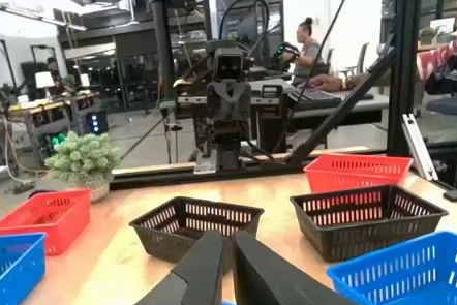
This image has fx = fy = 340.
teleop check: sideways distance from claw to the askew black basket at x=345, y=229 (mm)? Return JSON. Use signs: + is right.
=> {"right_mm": 166}
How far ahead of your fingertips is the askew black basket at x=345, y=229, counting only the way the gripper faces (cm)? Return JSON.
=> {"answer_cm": 25}
